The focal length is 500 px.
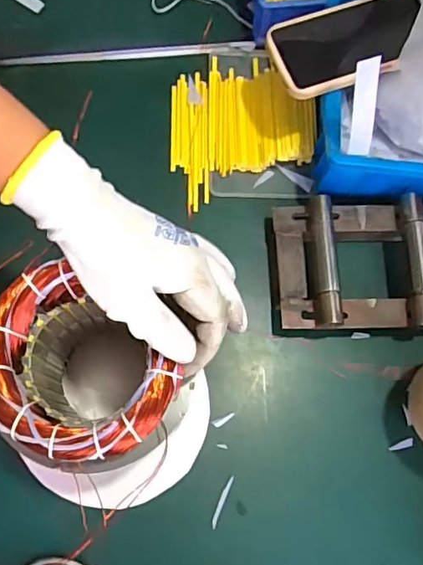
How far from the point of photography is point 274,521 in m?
0.476

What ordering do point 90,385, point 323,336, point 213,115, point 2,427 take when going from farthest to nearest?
point 213,115, point 323,336, point 90,385, point 2,427

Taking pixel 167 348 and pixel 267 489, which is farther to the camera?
pixel 267 489

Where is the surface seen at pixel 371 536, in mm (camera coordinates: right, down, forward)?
(155, 246, 476)

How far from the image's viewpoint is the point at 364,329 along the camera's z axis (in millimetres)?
534

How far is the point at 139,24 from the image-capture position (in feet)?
2.038

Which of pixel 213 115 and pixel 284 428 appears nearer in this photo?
pixel 284 428

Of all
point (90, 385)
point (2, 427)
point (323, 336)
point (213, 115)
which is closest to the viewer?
point (2, 427)

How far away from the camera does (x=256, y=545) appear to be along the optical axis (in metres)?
0.466

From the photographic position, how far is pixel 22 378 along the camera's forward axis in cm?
34.9

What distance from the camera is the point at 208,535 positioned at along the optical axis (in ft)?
1.523

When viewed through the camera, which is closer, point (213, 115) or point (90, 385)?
point (90, 385)

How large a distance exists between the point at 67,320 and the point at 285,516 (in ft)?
0.937

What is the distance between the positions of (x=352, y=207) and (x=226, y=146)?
152 millimetres

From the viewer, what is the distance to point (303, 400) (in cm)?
51.3

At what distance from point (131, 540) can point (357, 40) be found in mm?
527

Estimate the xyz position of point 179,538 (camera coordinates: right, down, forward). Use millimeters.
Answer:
(-31, 245, 461)

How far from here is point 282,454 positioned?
0.497m

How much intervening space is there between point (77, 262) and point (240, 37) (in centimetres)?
44.9

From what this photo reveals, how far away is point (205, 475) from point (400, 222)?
328mm

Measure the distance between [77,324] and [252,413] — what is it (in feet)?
0.671

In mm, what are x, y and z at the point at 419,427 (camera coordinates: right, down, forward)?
(207, 145, 504)

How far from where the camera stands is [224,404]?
1.634ft
